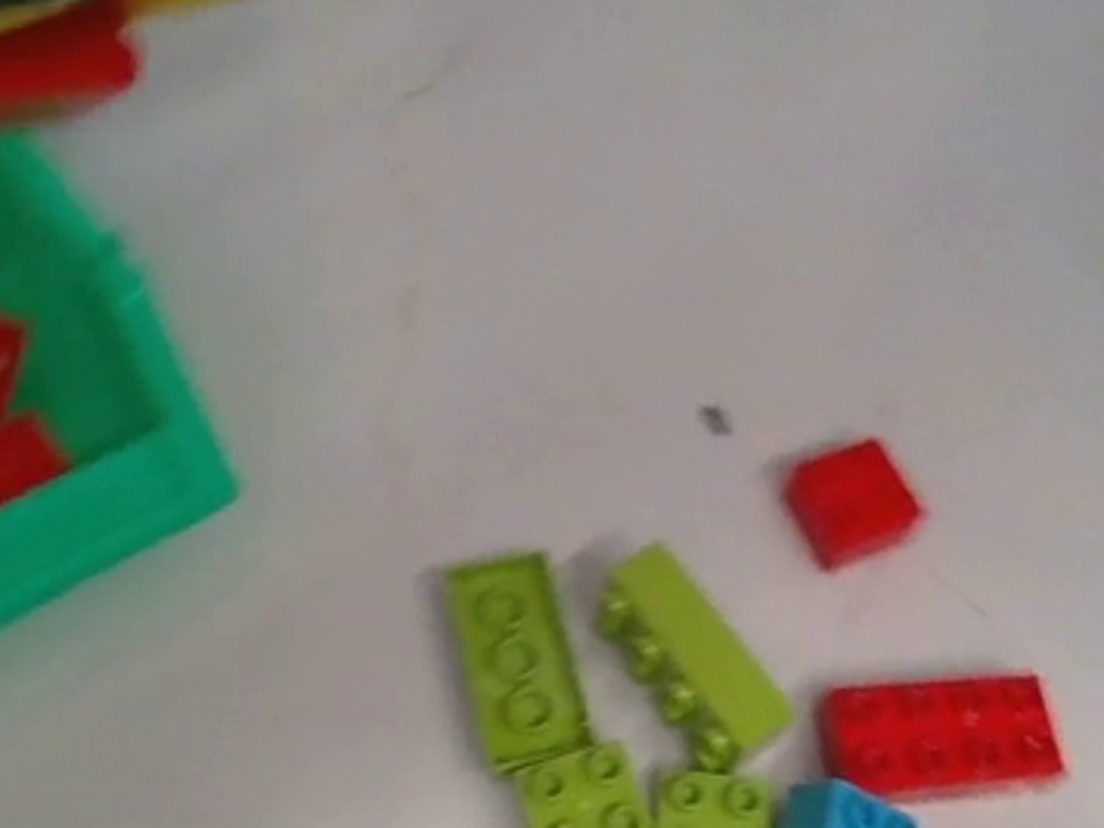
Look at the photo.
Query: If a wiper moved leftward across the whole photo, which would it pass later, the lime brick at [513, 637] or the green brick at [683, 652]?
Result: the lime brick
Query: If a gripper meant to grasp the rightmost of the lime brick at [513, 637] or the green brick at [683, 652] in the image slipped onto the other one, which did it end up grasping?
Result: the lime brick
